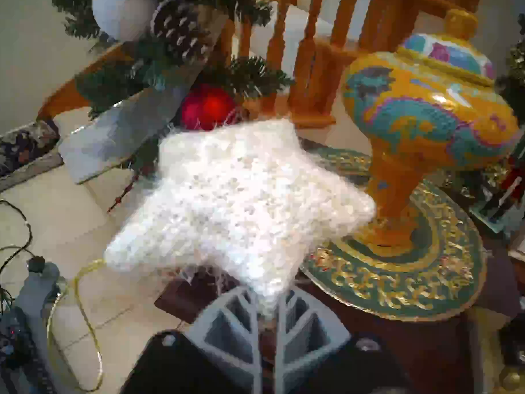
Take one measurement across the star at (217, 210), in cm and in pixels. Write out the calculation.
True span ≈ 8.4 cm
Edge pixels: (158, 155), (292, 281)
Apparent span = √((292 - 158)² + (281 - 155)²) = 184 px
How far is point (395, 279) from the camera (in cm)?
24.4
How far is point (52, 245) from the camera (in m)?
0.995
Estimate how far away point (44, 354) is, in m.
0.640
